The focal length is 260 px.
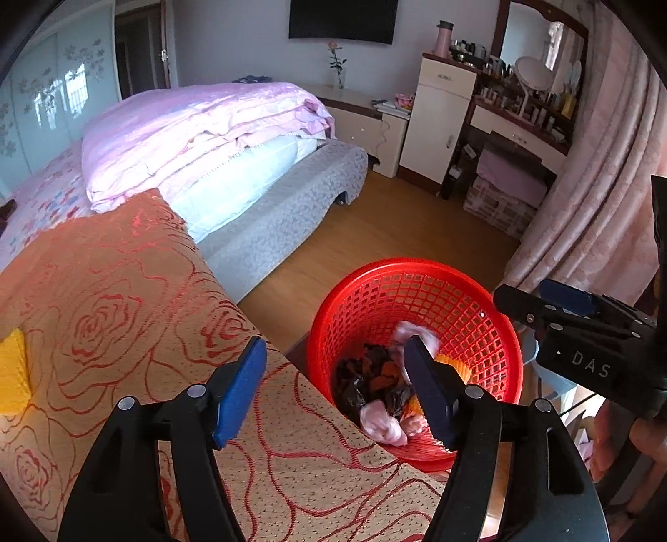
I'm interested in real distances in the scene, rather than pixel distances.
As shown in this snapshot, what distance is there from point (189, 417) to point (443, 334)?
307mm

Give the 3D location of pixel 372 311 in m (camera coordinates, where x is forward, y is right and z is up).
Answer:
(0.304, 0.046, -0.041)

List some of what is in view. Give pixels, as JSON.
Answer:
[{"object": "red mesh basket", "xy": [412, 267]}, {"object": "rose-patterned orange cloth", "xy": [104, 300]}]

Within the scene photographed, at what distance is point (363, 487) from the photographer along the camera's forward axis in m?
0.099

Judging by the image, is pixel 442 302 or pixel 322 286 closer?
pixel 442 302

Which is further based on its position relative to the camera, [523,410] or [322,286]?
[322,286]

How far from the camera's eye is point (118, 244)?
0.618 feet

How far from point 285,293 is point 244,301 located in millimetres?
149

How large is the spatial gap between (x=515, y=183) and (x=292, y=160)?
1.171 m

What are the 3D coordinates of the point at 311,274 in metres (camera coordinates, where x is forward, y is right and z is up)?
(0.958, -0.084, 0.014)

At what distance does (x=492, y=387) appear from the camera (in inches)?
8.34

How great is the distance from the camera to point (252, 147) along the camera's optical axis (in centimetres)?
68.2

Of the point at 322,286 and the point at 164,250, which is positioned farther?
the point at 322,286

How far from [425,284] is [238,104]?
715 millimetres

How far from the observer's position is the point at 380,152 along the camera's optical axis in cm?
139.6

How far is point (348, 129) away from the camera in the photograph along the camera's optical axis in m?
1.399

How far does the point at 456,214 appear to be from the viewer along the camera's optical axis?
1.291m

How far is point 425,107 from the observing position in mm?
1053
